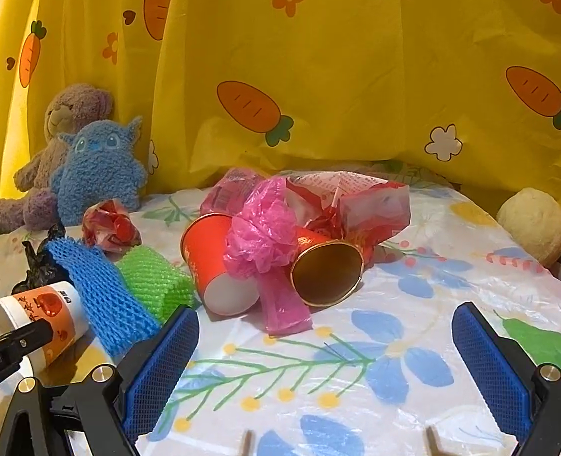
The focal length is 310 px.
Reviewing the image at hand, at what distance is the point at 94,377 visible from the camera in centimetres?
6.8

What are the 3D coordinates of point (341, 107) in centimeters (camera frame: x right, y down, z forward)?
(9.3, -19.2, 45.8)

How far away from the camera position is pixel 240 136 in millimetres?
558

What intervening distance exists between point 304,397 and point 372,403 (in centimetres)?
4.4

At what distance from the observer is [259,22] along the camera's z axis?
0.47 m

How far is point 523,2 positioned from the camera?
30.7 centimetres

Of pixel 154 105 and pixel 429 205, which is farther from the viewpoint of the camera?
pixel 154 105

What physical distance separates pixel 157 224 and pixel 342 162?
33.0 cm

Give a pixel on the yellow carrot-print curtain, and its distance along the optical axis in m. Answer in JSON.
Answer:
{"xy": [376, 47], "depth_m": 0.377}

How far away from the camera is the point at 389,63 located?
0.38m

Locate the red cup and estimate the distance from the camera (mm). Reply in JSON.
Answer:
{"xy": [216, 262], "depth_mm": 246}

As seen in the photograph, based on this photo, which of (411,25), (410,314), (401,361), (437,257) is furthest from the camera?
(411,25)

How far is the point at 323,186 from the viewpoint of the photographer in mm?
308

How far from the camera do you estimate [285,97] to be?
521 mm

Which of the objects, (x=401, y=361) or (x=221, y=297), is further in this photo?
(x=221, y=297)

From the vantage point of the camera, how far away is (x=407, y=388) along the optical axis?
0.564ft

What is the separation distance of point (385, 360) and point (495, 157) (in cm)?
44.1

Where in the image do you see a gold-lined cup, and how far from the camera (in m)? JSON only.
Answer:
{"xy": [326, 267], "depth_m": 0.279}

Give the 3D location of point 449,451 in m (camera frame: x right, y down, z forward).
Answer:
(0.090, 0.129, 0.121)

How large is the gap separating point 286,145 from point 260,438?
48.8cm

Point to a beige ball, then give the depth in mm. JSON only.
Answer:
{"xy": [534, 222], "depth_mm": 354}

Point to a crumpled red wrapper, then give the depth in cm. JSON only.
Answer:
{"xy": [109, 227], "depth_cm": 35.5}
